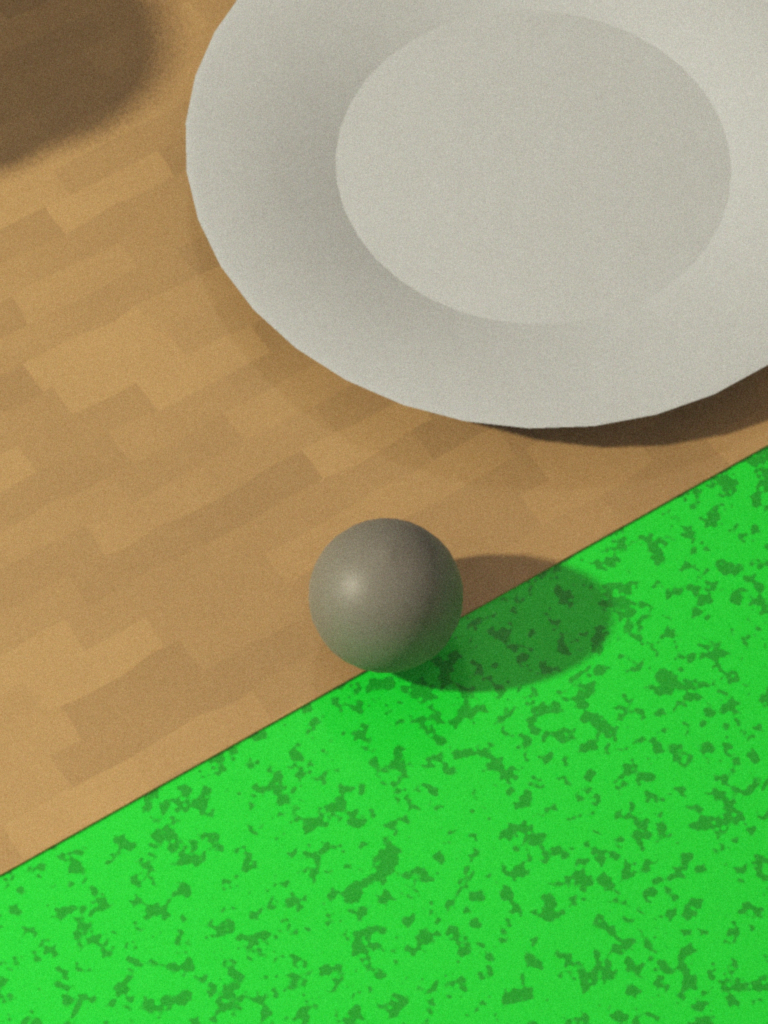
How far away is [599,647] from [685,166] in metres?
0.170

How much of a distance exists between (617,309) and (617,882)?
7.32 inches

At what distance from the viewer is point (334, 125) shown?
1.013 metres

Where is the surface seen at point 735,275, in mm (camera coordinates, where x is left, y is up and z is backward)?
(-105, 71, -978)

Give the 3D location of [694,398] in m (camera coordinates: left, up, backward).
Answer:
(-0.090, 0.033, -0.946)

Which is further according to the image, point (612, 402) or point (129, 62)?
point (129, 62)

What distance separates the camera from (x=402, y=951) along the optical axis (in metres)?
0.873

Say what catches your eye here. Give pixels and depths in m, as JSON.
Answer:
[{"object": "ball", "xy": [385, 595], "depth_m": 0.883}]

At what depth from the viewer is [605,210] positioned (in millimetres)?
997

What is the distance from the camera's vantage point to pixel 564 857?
0.888 m

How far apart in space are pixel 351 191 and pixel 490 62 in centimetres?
6.7

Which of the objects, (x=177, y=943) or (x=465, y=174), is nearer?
(x=177, y=943)

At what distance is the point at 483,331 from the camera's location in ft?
3.184

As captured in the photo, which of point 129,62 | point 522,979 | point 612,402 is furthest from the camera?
point 129,62

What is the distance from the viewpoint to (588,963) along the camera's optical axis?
2.859 ft

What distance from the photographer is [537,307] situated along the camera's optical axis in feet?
3.209

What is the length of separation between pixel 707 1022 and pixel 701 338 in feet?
0.691

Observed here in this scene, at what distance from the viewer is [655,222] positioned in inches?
39.18
